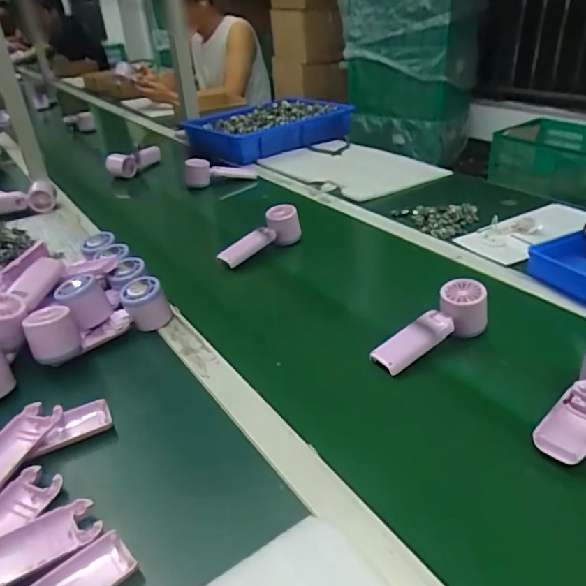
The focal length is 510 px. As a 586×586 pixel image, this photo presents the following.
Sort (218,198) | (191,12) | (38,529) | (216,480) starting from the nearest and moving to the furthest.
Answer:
(38,529), (216,480), (218,198), (191,12)

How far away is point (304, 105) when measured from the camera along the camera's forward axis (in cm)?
159.2

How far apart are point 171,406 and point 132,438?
0.05 metres

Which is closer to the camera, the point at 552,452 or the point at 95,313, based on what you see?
the point at 552,452

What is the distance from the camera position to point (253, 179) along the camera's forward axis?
1.20 metres

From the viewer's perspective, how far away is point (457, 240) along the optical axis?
84.9cm

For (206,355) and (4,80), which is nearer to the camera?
(206,355)

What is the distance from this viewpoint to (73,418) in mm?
543

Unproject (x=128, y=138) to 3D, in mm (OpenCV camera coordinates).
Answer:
(-781, -732, 2410)

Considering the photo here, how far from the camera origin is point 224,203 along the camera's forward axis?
1239mm

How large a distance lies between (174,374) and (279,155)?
0.95 m

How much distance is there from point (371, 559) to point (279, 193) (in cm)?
89.9

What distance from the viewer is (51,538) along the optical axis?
0.42 metres

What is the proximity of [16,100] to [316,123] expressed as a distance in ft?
2.88

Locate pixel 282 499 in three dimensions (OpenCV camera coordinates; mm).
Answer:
(-9, 184, 452)

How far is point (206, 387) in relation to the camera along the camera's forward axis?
59.7 cm

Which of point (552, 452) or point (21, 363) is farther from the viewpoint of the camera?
point (21, 363)

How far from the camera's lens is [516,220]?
0.88 m

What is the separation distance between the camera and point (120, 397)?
59.8cm

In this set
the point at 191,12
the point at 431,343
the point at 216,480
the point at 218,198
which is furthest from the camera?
the point at 191,12

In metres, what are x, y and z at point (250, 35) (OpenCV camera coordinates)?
(-0.158, -0.953, 1.879)

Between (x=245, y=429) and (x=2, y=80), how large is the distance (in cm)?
143.9

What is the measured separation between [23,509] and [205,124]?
3.911 feet
